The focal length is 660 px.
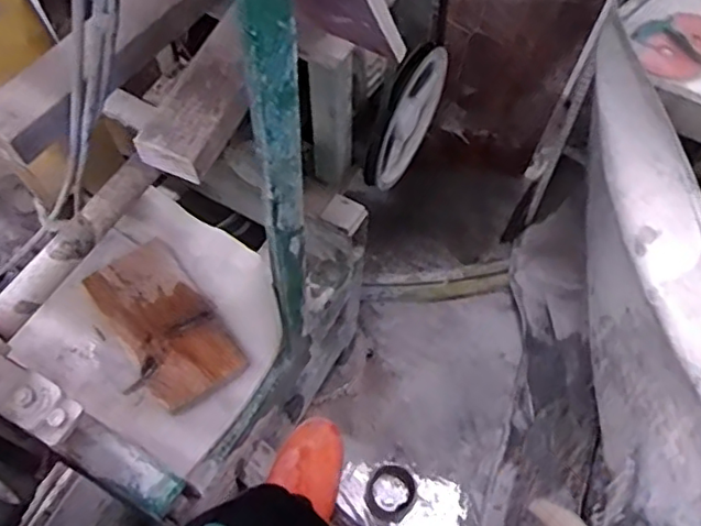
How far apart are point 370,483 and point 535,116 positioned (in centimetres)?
77.4

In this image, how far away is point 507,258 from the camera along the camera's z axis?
1.379 metres

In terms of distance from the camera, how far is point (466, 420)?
1229mm

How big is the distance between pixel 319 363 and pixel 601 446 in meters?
0.455

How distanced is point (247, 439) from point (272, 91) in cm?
51.8

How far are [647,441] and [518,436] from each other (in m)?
0.400

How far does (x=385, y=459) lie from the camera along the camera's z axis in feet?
3.873

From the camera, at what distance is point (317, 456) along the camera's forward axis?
0.860 m

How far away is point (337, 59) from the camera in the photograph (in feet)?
2.372

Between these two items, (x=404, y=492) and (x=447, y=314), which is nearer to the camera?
(x=404, y=492)

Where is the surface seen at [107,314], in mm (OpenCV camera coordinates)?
(-322, 68, 874)

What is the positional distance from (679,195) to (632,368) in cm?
25.9

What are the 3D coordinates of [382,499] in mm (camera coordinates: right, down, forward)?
(56, 412, 1150)

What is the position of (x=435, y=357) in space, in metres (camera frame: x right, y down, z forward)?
(0.166, 0.184, 1.291)

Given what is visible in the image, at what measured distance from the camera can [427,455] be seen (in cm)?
118.1

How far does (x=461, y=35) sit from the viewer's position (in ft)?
3.665

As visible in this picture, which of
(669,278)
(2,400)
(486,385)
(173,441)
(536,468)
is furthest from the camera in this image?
(486,385)

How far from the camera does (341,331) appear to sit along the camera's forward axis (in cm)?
113.6

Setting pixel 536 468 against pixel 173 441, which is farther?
pixel 536 468

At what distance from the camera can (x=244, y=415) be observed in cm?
84.6

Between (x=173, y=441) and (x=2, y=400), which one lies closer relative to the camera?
(x=2, y=400)

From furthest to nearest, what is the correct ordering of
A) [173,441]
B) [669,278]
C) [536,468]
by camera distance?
[536,468] > [173,441] > [669,278]

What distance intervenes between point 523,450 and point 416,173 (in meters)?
0.608
